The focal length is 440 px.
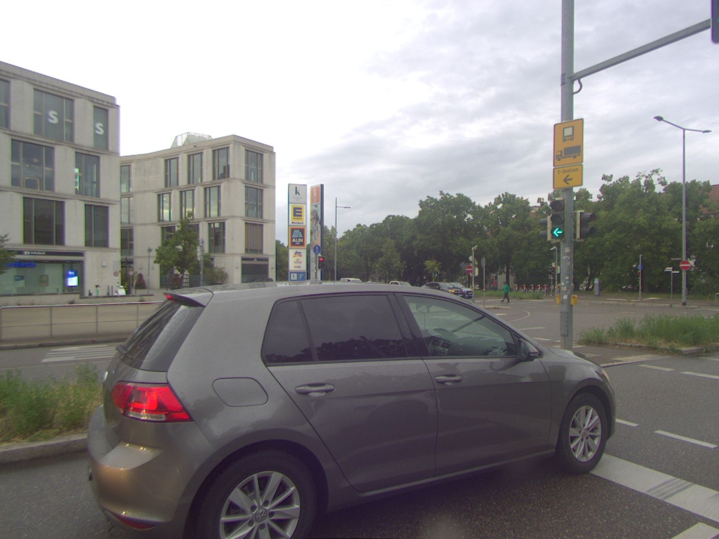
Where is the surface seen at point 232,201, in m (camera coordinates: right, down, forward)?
(-13.84, -7.15, 47.87)

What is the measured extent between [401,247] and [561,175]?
2333 inches

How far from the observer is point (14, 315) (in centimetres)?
1750

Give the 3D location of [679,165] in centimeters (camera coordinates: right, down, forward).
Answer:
(2085, -649, 2927)

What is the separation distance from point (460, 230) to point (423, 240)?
21.7 ft

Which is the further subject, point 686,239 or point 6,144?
point 686,239

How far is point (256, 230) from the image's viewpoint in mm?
51140

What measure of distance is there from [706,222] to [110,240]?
54.5m

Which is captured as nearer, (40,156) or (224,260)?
(40,156)

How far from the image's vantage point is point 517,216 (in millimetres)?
63415

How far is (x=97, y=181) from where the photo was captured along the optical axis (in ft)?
120

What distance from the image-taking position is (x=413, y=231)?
65.9 meters

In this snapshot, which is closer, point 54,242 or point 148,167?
point 54,242

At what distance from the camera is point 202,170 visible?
50.3 m

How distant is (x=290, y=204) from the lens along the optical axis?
39.1 meters

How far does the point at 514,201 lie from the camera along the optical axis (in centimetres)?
7086

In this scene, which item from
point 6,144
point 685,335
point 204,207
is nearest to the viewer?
point 685,335

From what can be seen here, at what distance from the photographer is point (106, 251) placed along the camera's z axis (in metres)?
37.0

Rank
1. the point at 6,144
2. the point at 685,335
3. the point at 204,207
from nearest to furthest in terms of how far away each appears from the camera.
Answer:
the point at 685,335 → the point at 6,144 → the point at 204,207

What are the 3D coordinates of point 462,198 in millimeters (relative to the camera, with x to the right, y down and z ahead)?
(14041, -9294, 60957)

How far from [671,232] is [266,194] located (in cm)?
4422

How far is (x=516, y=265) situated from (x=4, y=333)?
55.0 m

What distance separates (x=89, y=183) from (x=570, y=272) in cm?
5210
